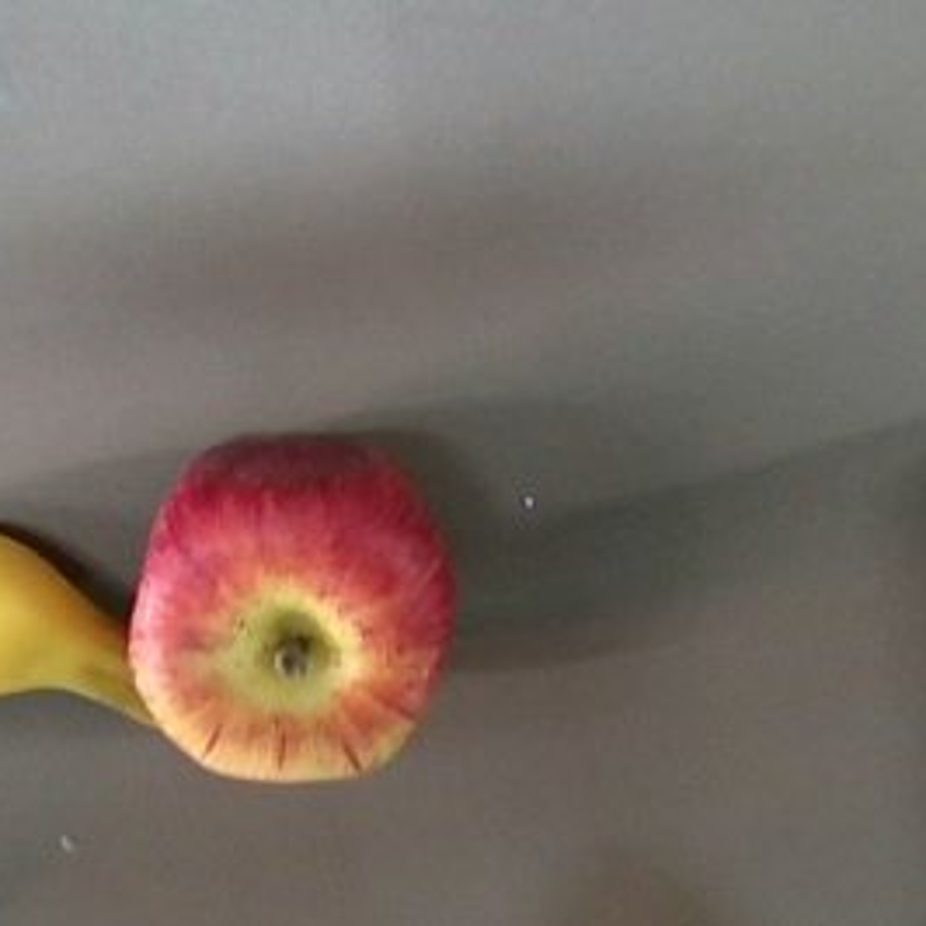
Say the depth of the apple at (297, 579).
a) 375 mm b) 252 mm
b
Would the apple at (297, 579) go between two walls 93 mm apart?
a) Yes b) No
a
